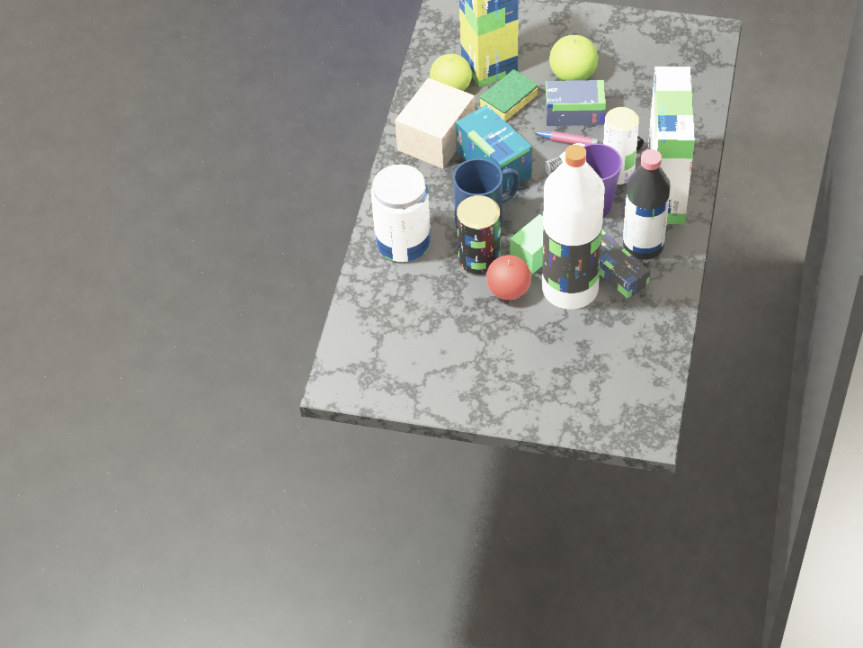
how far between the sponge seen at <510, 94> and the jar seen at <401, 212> 1.3 feet.
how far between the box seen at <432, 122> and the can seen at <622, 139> 1.0 feet.
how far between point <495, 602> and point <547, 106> 2.9 feet.
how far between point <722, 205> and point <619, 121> 3.2 feet.
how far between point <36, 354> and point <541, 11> 4.0 feet.
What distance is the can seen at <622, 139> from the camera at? 9.3 feet.
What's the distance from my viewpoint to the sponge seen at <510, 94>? 9.9 feet.
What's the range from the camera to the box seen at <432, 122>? 9.6 feet.
